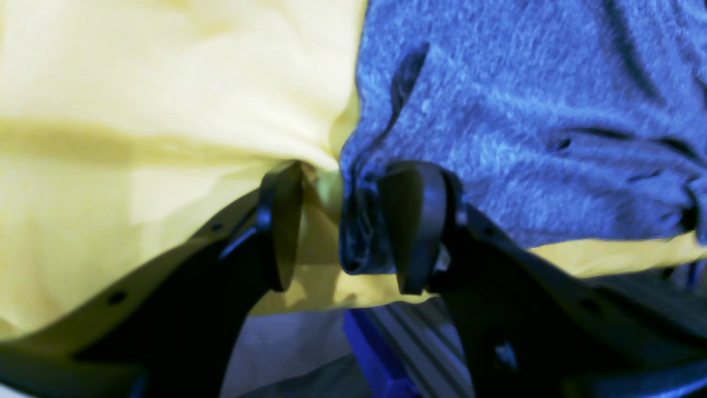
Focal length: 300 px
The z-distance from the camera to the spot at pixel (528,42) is 6.1 in.
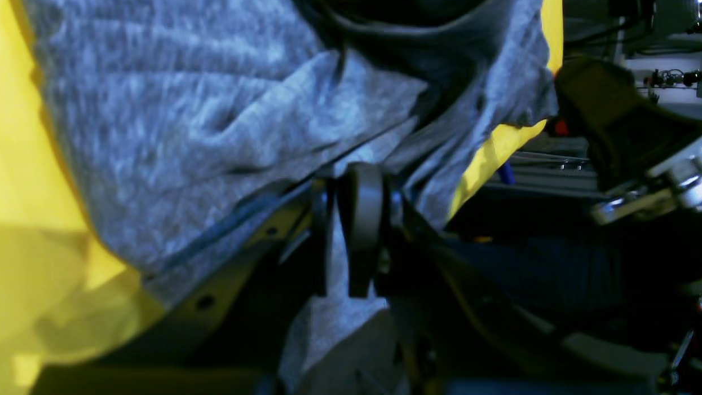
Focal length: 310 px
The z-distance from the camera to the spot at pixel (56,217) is 3.8 in.
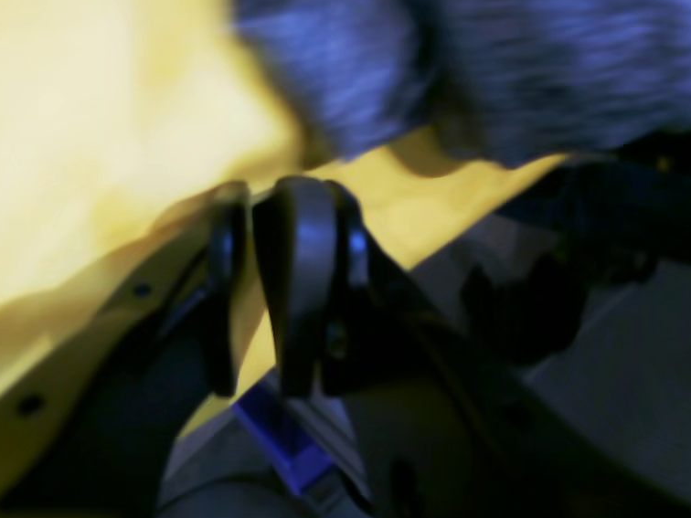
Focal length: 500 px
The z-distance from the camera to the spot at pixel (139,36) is 3.9 in.
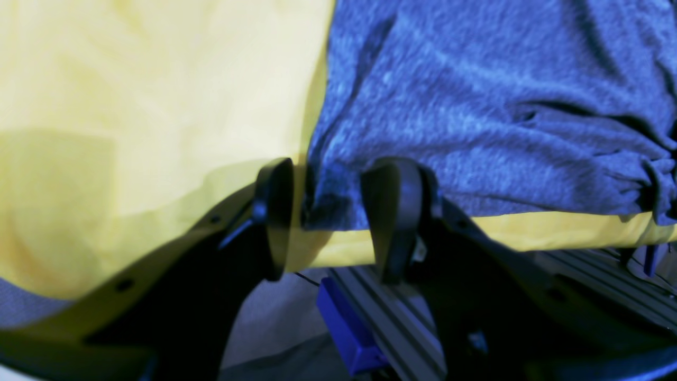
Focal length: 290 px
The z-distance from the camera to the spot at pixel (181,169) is 4.7 in.
